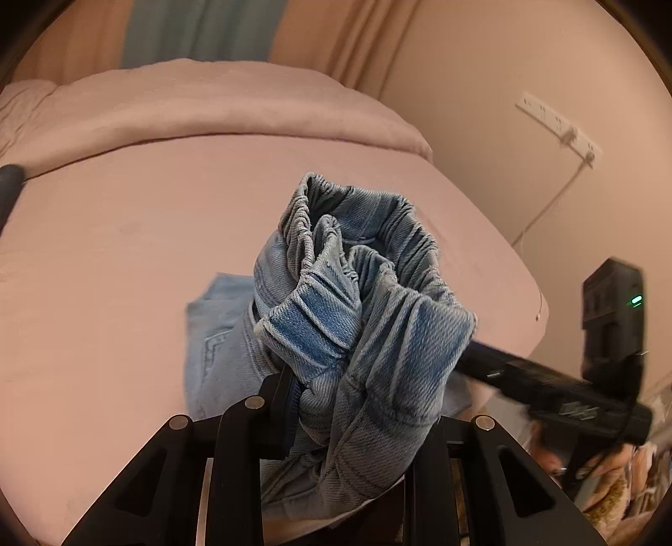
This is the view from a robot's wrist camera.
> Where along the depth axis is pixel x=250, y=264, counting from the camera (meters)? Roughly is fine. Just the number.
0.26
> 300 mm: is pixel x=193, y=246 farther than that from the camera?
no
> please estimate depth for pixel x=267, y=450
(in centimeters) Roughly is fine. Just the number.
6
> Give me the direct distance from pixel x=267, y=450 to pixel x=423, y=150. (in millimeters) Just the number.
810
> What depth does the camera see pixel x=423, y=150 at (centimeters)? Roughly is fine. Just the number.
67
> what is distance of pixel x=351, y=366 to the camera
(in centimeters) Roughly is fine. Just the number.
8
